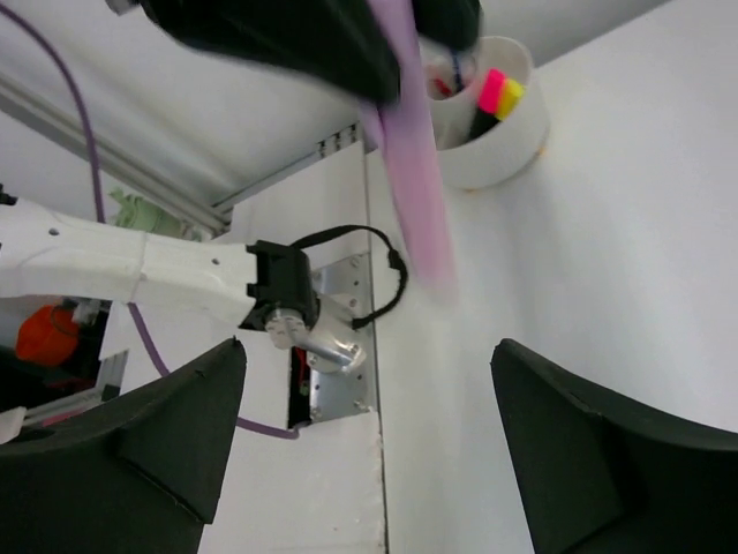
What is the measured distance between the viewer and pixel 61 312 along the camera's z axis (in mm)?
1145

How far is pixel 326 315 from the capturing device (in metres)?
0.497

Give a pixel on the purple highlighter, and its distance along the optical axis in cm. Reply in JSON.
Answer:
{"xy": [409, 150], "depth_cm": 13.4}

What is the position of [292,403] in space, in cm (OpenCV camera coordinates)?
(-10.3, 14.6, 54.8)

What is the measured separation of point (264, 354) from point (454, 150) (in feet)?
1.176

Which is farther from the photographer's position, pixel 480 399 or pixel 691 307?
pixel 480 399

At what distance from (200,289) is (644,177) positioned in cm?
42.3

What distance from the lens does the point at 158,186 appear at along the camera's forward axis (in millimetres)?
703

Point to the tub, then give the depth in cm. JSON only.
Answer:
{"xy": [506, 155], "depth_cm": 46.5}

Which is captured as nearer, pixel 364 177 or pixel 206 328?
pixel 364 177

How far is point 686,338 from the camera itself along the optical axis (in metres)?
0.362

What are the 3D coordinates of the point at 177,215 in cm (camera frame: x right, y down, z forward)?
(-33.0, -11.1, 74.4)

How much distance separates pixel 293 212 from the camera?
2.294 ft

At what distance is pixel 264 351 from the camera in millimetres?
611

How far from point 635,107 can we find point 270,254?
40.1cm

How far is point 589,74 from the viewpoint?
51.0 cm

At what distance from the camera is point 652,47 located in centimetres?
48.1

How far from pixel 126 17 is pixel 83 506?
2.205 ft

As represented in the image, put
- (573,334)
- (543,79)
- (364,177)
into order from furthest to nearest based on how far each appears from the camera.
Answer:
(364,177) > (543,79) > (573,334)
